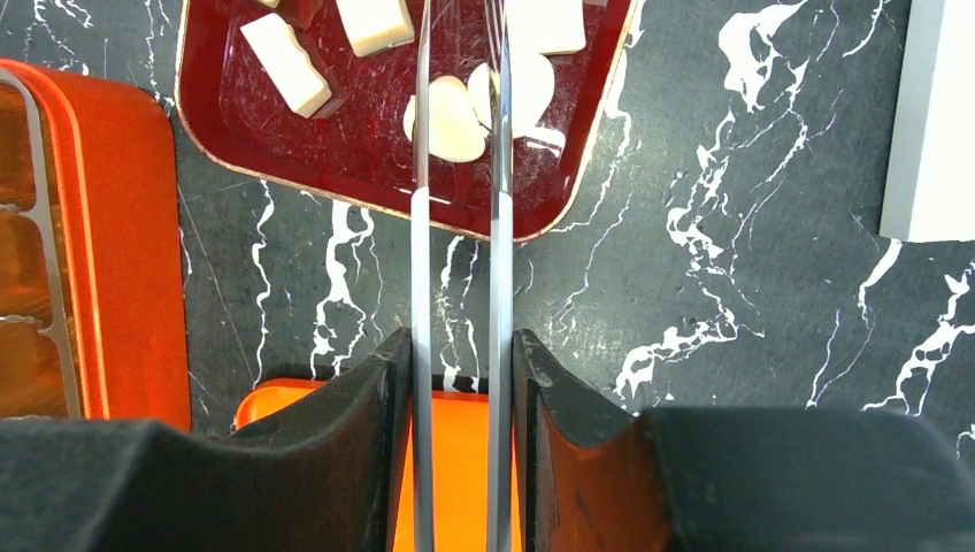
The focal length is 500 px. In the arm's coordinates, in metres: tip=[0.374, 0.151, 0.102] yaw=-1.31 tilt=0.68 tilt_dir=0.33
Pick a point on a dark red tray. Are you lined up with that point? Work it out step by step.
Dark red tray: pixel (339, 155)
Where the gripper would land if lowered vertically: (479, 281)
Error right in the picture ≈ -0.061 m
Error up in the picture ≈ 0.058 m
Picture right, in the arm's axes = (cos(yaw), sin(yaw)) = (cos(-1.31), sin(-1.31)) = (0.258, -0.966)
Picture up, in the arm's axes = (-sin(yaw), cos(yaw)) = (0.966, 0.258)
Move = error right * picture right + error up * picture up = -0.061 * (0.258, -0.966) + 0.058 * (0.966, 0.258) = (0.040, 0.074) m
Goal = tip + move = (0.374, 0.151) + (0.040, 0.074) = (0.414, 0.225) m
Distance to move = sqrt(0.040^2 + 0.074^2) = 0.084 m
Lined up (within 0.02 m)? 0.084 >= 0.02, so no
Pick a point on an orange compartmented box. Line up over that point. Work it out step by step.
Orange compartmented box: pixel (92, 327)
Where the gripper would land if lowered vertically: (479, 281)
Error right in the picture ≈ -0.144 m
Error up in the picture ≈ -0.007 m
Picture right, in the arm's axes = (cos(yaw), sin(yaw)) = (cos(-1.31), sin(-1.31)) = (0.258, -0.966)
Picture up, in the arm's axes = (-sin(yaw), cos(yaw)) = (0.966, 0.258)
Move = error right * picture right + error up * picture up = -0.144 * (0.258, -0.966) + (-0.007) * (0.966, 0.258) = (-0.044, 0.137) m
Goal = tip + move = (0.374, 0.151) + (-0.044, 0.137) = (0.330, 0.288) m
Distance to move = sqrt((-0.044)^2 + 0.137^2) = 0.144 m
Already lined up (within 0.02 m)? 0.144 >= 0.02, so no
